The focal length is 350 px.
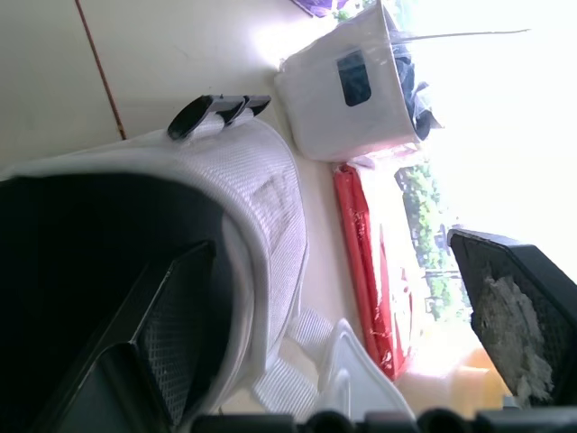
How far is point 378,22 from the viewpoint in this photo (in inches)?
10.81

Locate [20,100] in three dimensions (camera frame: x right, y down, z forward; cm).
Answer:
(-9.0, -3.9, 11.7)

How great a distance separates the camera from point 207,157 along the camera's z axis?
0.095 m

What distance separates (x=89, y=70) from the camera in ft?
0.473

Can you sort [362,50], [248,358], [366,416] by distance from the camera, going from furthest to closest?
[362,50], [248,358], [366,416]

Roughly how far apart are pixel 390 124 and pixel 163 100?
0.184 metres

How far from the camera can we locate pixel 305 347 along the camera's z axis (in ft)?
0.586

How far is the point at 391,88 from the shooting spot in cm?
28.1

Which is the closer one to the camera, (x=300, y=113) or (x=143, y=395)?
(x=143, y=395)

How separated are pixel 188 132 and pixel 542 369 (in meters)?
0.098

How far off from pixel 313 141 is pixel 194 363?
257 mm

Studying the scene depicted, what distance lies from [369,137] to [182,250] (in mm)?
242

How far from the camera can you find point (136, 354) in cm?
6.1

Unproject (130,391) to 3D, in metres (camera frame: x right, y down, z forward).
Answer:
(-0.028, 0.031, 0.062)

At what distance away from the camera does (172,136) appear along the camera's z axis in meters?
0.099

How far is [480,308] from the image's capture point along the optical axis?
0.270 ft

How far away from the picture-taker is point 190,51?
206mm

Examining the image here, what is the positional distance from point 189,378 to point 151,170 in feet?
0.159

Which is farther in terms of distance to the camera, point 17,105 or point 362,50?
point 362,50

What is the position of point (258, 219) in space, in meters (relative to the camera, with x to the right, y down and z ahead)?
(-0.008, 0.000, 0.095)

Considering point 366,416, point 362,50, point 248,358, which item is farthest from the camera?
point 362,50

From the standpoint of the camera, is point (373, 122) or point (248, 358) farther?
point (373, 122)
